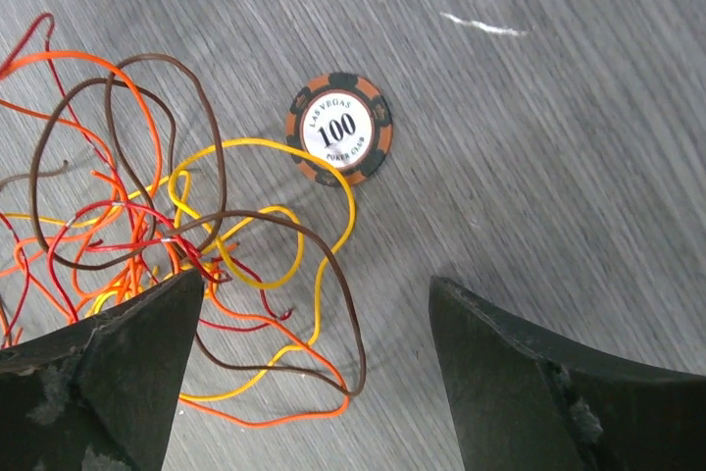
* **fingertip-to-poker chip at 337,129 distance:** 5.6 centimeters
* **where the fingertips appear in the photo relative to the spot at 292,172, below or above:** below
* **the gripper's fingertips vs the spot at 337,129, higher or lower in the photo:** lower
